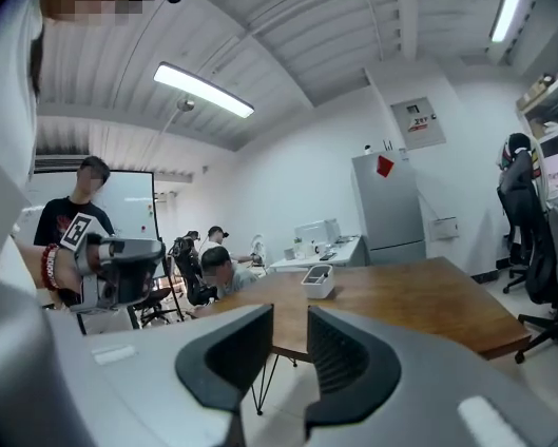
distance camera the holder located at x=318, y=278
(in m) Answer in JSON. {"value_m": 0.59}
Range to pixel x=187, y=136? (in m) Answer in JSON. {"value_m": 2.26}
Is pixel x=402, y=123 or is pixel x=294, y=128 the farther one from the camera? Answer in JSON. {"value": "pixel x=294, y=128"}
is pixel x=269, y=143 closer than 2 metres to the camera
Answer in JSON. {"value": false}
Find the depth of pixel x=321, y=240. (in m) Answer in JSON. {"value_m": 1.31}
